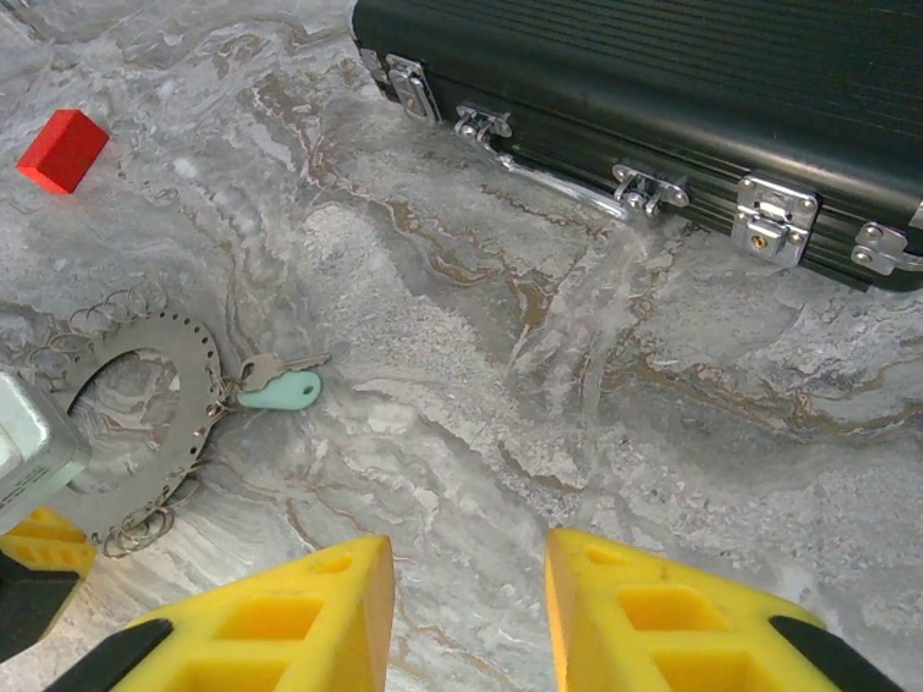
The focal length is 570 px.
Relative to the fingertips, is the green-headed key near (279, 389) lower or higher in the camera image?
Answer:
Higher.
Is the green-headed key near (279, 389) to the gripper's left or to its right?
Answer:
Left.
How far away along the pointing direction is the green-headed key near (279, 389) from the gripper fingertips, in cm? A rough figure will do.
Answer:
Around 19 centimetres.
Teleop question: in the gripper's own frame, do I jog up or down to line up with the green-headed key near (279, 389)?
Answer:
Down.
